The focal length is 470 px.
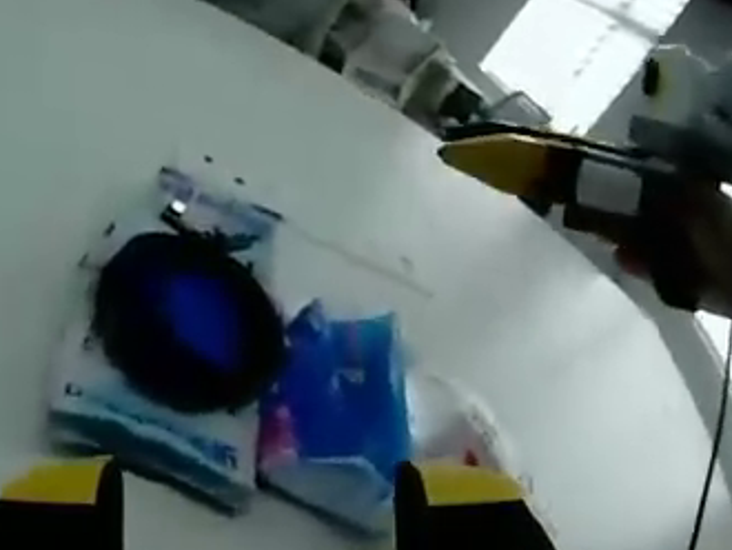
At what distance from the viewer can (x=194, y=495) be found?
0.194m

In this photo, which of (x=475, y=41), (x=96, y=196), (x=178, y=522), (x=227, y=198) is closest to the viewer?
(x=178, y=522)

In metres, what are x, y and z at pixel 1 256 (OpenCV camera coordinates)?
(-0.195, -0.007, 0.199)

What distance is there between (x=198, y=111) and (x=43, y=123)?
0.157 metres

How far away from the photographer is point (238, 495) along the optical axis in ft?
0.672

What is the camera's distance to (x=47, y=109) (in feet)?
0.938

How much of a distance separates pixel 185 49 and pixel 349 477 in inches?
19.29

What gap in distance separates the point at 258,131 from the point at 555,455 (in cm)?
42.0

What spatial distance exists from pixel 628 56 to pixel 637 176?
10.394 feet

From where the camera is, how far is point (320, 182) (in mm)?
444

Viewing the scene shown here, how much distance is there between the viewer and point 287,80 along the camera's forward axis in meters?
0.578

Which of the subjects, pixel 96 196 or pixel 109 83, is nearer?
pixel 96 196

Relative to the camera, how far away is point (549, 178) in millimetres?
192

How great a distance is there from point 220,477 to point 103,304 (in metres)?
0.108

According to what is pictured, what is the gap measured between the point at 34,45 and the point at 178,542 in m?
0.435

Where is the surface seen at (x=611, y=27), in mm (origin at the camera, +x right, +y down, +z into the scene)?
(1814, -1661, 2668)

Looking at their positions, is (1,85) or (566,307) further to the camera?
(566,307)

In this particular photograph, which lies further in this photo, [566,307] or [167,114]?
[566,307]

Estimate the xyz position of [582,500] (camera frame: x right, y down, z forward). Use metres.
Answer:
(0.207, 0.207, 0.369)

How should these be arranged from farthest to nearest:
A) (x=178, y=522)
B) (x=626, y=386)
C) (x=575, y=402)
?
(x=626, y=386) → (x=575, y=402) → (x=178, y=522)

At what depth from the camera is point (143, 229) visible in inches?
10.72

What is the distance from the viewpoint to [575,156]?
189mm

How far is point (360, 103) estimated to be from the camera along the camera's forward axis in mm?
676
